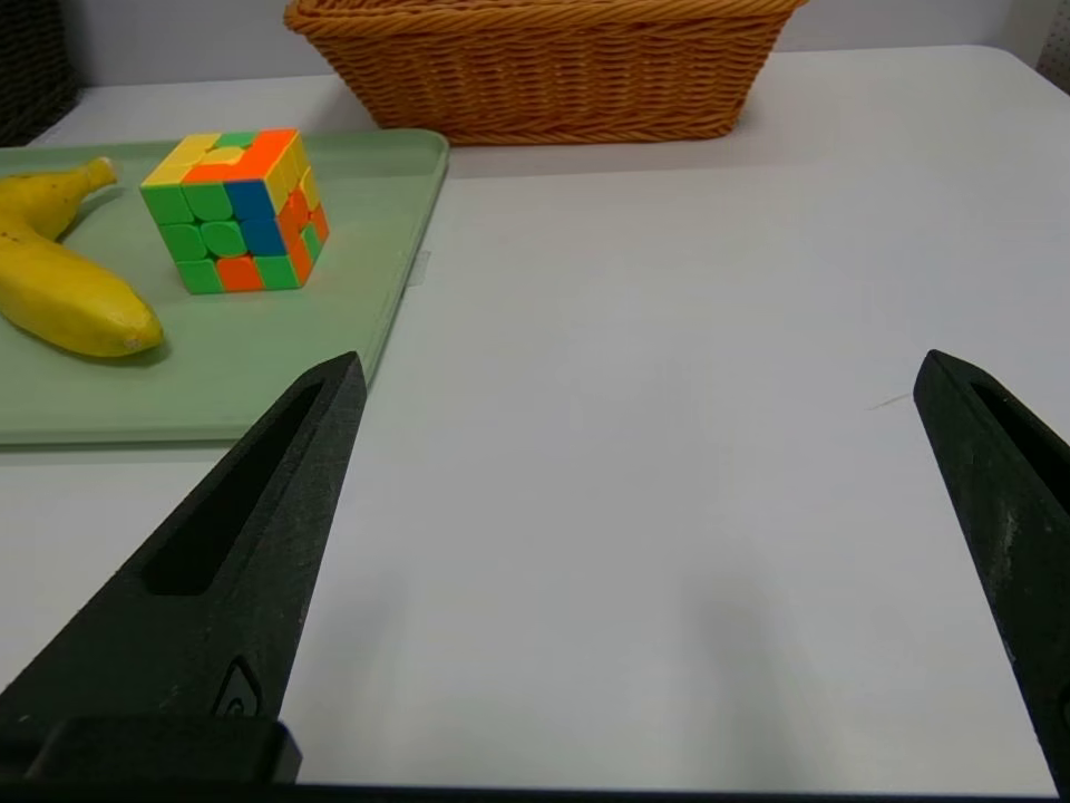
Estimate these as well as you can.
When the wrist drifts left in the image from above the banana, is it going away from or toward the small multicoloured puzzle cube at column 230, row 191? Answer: away from
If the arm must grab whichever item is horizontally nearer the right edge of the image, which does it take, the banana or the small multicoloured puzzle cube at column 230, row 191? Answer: the small multicoloured puzzle cube
